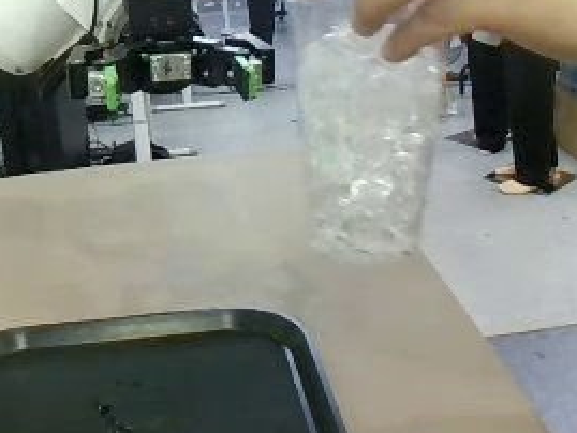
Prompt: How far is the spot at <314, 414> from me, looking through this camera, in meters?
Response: around 0.453 meters

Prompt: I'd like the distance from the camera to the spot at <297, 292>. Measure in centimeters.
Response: around 61.8 centimeters

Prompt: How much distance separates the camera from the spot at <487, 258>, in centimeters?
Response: around 283.6 centimeters

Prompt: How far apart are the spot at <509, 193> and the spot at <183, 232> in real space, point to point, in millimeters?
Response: around 2886 millimeters

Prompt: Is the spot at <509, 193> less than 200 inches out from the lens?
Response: yep

